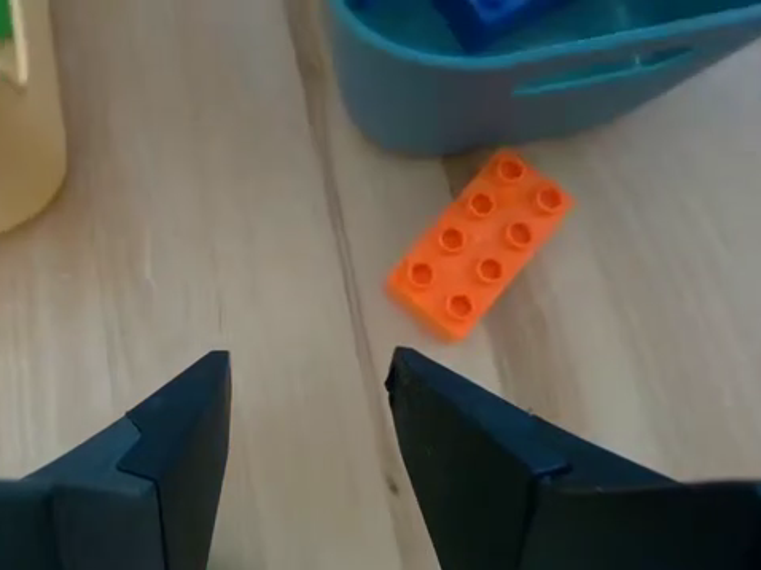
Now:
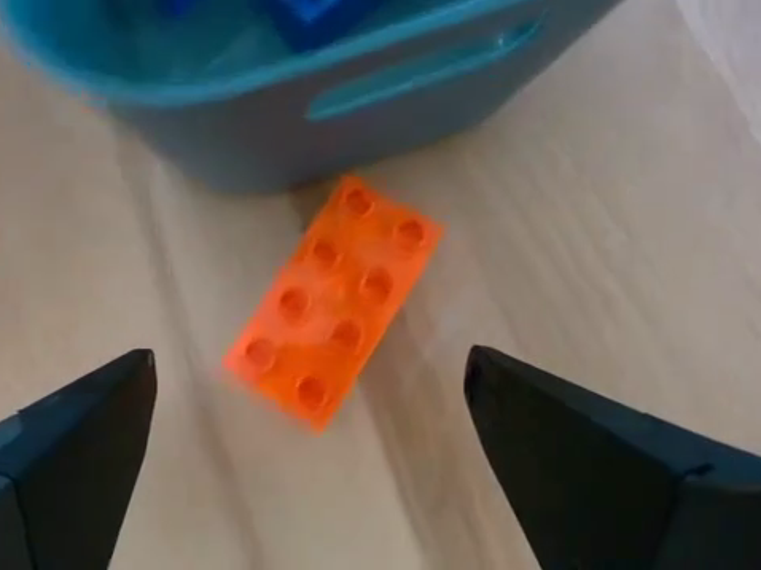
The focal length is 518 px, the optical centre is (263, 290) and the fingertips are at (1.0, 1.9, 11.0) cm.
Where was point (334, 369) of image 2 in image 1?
[479, 292]
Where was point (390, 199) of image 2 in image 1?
[534, 172]
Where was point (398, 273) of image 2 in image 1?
[537, 228]
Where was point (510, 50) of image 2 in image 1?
[654, 68]
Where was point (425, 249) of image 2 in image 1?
[560, 213]
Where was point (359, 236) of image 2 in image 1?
[508, 196]
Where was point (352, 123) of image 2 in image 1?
[533, 105]
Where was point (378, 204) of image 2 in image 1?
[526, 173]
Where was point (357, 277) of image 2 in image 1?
[504, 227]
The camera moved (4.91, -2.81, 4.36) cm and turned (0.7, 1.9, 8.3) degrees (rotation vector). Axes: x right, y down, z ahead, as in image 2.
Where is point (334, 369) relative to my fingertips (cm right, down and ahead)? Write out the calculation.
Match in image 1: (479, 292)
Lens distortion: small
With the camera's turn undone = (479, 292) rotated by (-0.7, -1.9, -8.3) degrees = (458, 269)
Parallax in x = 458 − 334 = 124 px
Pixels from centre = 458 − 263 = 195 px
Depth = (focal length × move right − pixels from centre × move ahead) ÷ parallax = (518 × 4.91 − 195 × 4.36) ÷ 124 = (2543.38 − 850.2) ÷ 124 = 1693.18 ÷ 124 = 13.7 cm
Right of the camera = (x − centre x) × depth ÷ focal length = (334 − 263) × 13.7 ÷ 518 = 1.9 cm
Down from the camera = (y − centre y) × depth ÷ focal length = (369 − 290) × 13.7 ÷ 518 = 2.1 cm
From the fingertips = (right, down, depth) − fingertips = (1.9, 2.1, 13.7) − (1.0, 1.9, 11.0) = (0.9, 0.2, 2.7) cm
Between the fingers? no
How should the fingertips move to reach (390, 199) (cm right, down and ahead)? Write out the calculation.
Match in image 1: (534, 172)
Lens distortion: small
With the camera's turn undone = (534, 172) rotated by (-0.7, -1.9, -8.3) degrees = (493, 145)
Parallax in x = 493 − 390 = 103 px
Pixels from centre = 493 − 263 = 230 px
Depth = (focal length × move right − pixels from centre × move ahead) ÷ parallax = (518 × 4.91 − 230 × 4.36) ÷ 103 = (2543.38 − 1002.8) ÷ 103 = 1540.58 ÷ 103 = 15.0 cm
Right of the camera = (x − centre x) × depth ÷ focal length = (390 − 263) × 15.0 ÷ 518 = 3.7 cm
Down from the camera = (y − centre y) × depth ÷ focal length = (199 − 290) × 15.0 ÷ 518 = -2.6 cm
From the fingertips = (right, down, depth) − fingertips = (3.7, -2.6, 15.0) − (1.0, 1.9, 11.0) = (2.7, -4.5, 4.0) cm
Between the fingers? no
